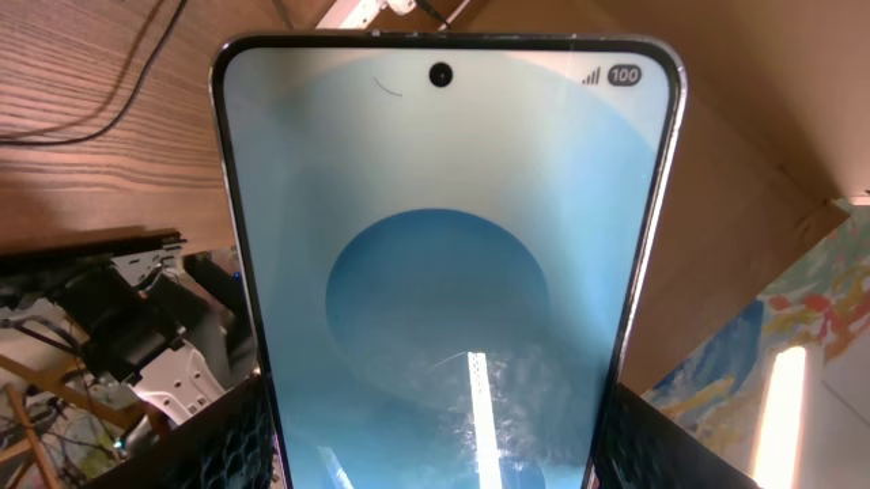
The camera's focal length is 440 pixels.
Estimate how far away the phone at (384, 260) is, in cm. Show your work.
Physical span ≈ 7.2 cm
Endpoints: (242, 260), (646, 260)
Span in pixels = 646 - 242 = 404 px
Depth = focal length * physical span / span in pixels = 440 * 7.2 / 404 = 7.8 cm
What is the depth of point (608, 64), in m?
0.066
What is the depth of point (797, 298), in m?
2.387
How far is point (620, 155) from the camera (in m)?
0.071
